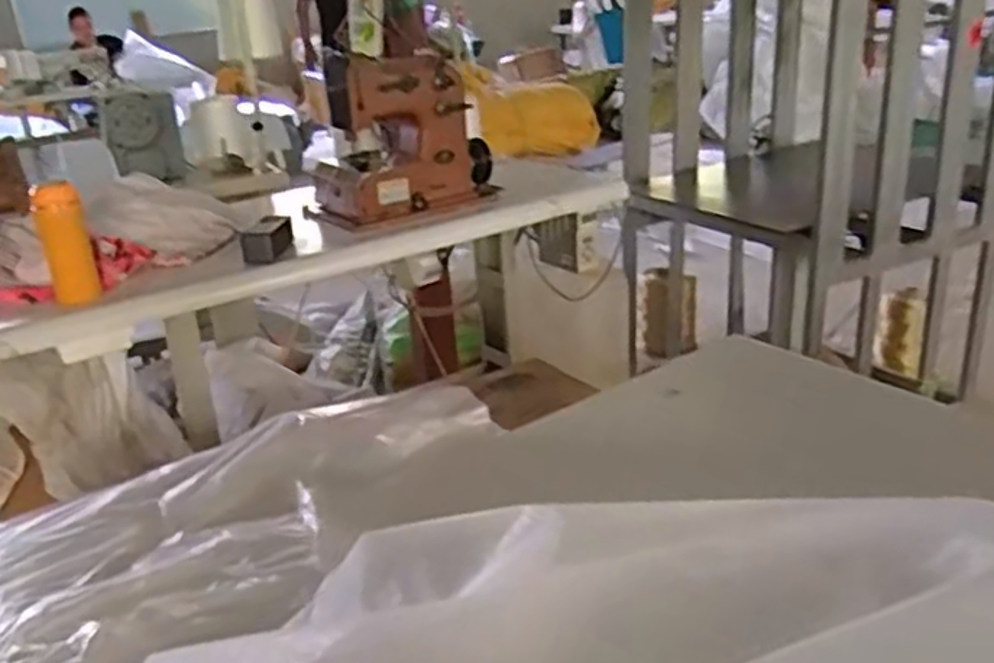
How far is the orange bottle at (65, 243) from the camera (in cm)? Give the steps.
Opposite edges: (49, 181), (82, 305)
True size ≈ 17.8 cm
Apparent size = √((82 - 49)² + (305 - 181)²) = 128 px
Focal length ≈ 870 px
Depth = focal length × true size / apparent size = 870 × 17.8 / 128 = 121.0 cm
